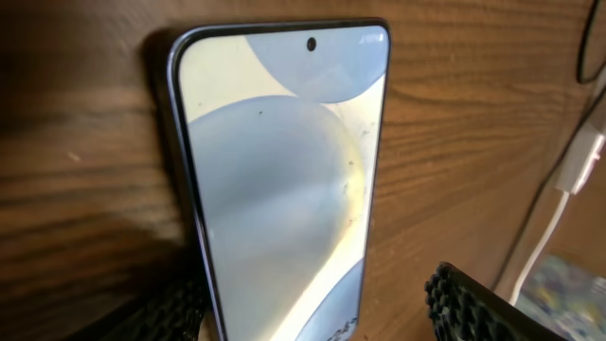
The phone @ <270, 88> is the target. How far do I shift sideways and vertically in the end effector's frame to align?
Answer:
left: 0.008 meters, then up: 0.056 meters
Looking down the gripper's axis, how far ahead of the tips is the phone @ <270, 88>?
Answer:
0.010 meters
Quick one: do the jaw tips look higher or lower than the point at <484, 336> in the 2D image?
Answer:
higher
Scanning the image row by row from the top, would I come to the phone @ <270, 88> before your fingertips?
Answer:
yes
